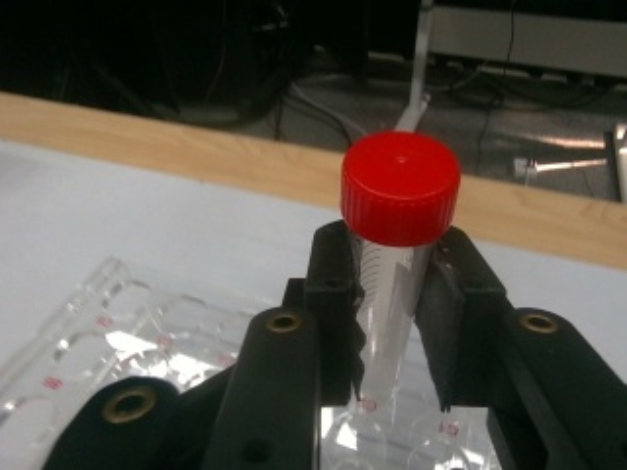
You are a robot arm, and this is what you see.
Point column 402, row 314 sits 0.082 m from the camera.
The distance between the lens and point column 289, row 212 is 0.301 m.
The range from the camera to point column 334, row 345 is 0.076 m.
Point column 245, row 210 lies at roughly 0.305 m from the camera.
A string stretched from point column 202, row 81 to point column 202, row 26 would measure 0.183 m.
